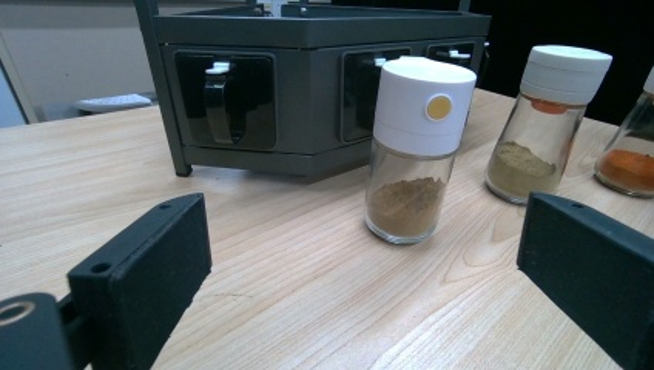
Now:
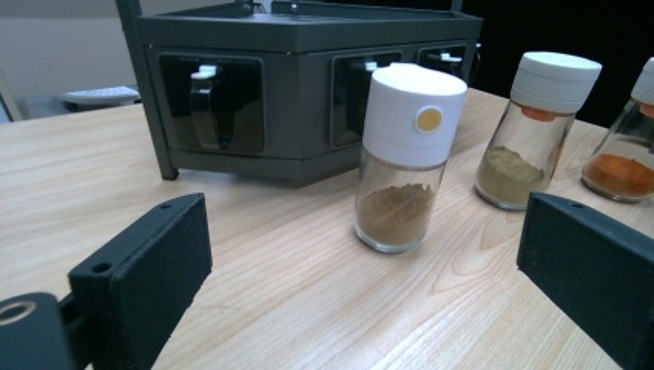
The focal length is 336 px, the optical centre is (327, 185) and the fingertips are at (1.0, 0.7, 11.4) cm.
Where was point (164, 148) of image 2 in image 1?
[178, 145]
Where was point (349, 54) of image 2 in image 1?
[359, 50]
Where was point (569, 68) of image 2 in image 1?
[579, 59]
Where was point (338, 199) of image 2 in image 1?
[349, 194]
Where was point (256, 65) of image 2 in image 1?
[268, 61]
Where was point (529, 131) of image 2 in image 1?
[540, 126]
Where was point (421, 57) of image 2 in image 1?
[430, 54]
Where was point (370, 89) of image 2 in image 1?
[380, 80]
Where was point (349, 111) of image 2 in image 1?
[359, 108]
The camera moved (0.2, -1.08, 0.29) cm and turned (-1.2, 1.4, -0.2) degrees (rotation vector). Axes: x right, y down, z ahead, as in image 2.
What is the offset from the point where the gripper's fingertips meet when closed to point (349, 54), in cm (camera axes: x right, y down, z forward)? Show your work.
In image 1: (359, 50)
Lens distortion: small
Without the rotation = (359, 50) rotated by (1.2, -1.4, 0.2) degrees = (351, 42)
Disparity in y = 42 - 54 = -12 px
Pixels from centre = 42 - 185 = -143 px
Depth = (focal length * move down - pixels from centre * move ahead) / disparity = (336 * (-1.08) - (-143) * 0.29) / (-12) = (-362.88 - (-41.47)) / (-12) = -321.41 / (-12) = 26.8 cm
Right of the camera = (x - centre x) * depth / focal length = (349 - 327) * 26.8 / 336 = 1.8 cm
Down from the camera = (y - centre y) * depth / focal length = (54 - 185) * 26.8 / 336 = -10.4 cm
Offset = (right, down, depth) - fingertips = (1.8, -10.4, 26.8) - (1.0, 0.7, 11.4) = (0.8, -11.1, 15.4) cm
Would closing now pinch that exact spot? no
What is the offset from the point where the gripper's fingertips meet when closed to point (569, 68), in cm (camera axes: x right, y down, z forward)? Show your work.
In image 1: (579, 59)
Lens distortion: small
Without the rotation = (579, 59) rotated by (1.2, -1.4, 0.2) degrees = (569, 54)
Disparity in y = 54 - 68 = -14 px
Pixels from centre = 54 - 185 = -131 px
Depth = (focal length * move down - pixels from centre * move ahead) / disparity = (336 * (-1.08) - (-131) * 0.29) / (-14) = (-362.88 - (-37.99)) / (-14) = -324.89 / (-14) = 23.2 cm
Right of the camera ~ 16.9 cm
Down from the camera ~ -8.2 cm
Offset = (right, down, depth) - fingertips = (16.9, -8.2, 23.2) - (1.0, 0.7, 11.4) = (15.9, -8.9, 11.8) cm
Would closing now pinch that exact spot? no
